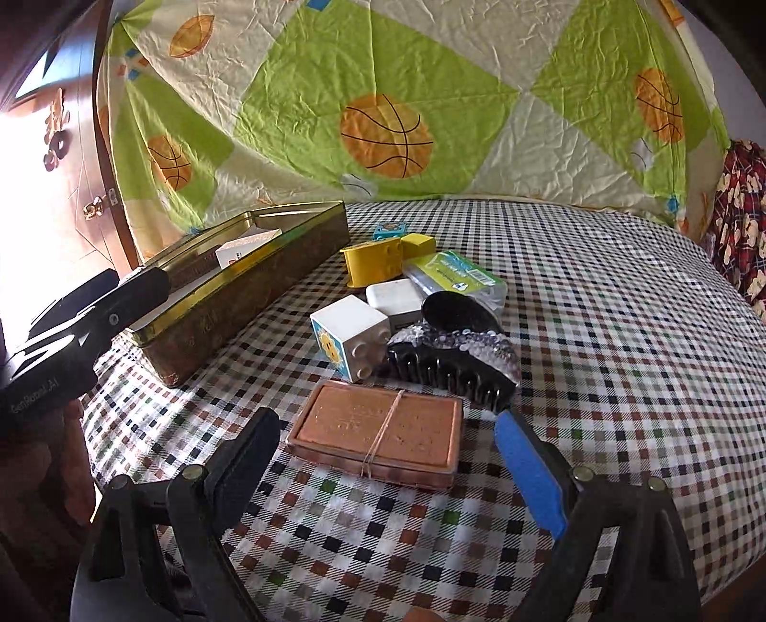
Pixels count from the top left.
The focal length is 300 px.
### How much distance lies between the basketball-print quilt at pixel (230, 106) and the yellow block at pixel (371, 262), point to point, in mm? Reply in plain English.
approx 517 millimetres

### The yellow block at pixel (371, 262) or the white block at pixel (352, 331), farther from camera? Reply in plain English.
The yellow block.

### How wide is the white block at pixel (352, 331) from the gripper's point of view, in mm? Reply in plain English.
41 millimetres

